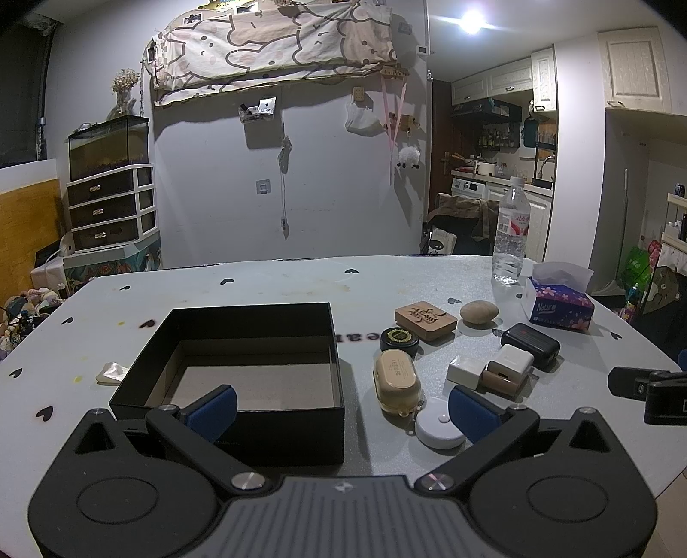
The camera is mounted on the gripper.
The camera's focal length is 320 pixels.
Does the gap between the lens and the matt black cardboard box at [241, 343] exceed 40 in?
no
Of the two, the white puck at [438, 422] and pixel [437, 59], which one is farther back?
pixel [437, 59]
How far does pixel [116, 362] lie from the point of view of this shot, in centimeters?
36.5 cm
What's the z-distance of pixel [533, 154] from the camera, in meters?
2.274 m
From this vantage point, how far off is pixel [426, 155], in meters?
1.182 m
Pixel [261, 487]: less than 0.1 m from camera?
yes
